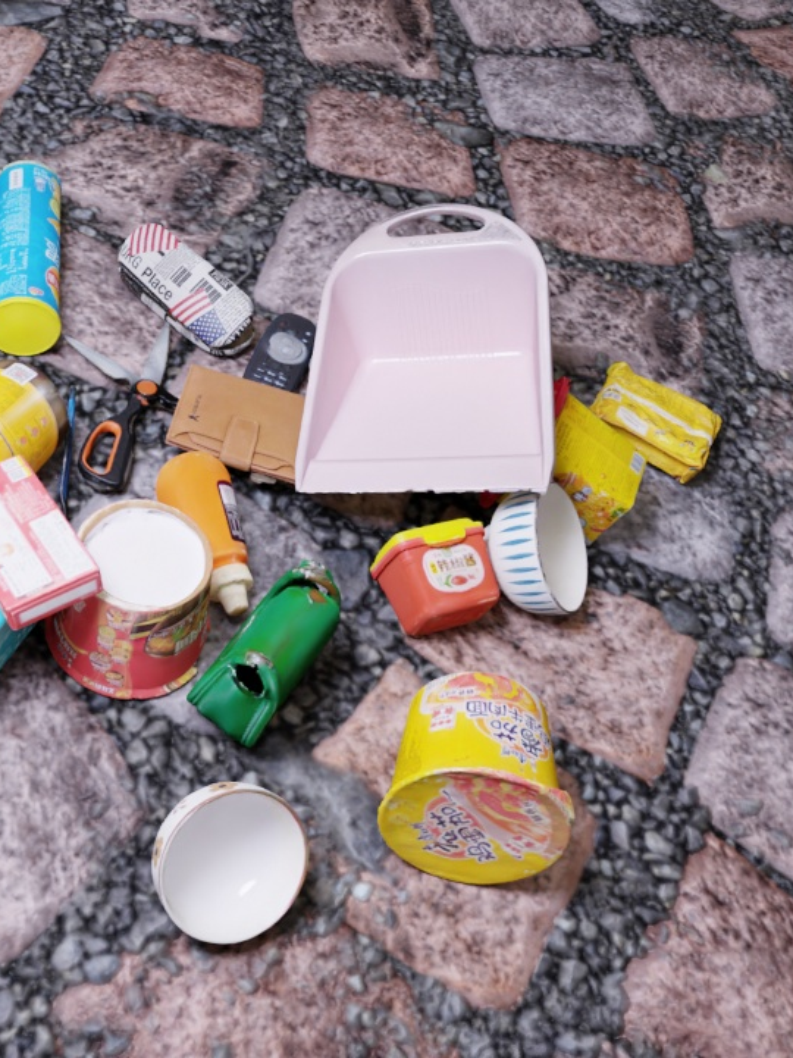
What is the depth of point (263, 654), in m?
1.020
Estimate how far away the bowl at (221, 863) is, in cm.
96.4
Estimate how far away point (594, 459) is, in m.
1.188
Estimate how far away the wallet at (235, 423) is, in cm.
123.1
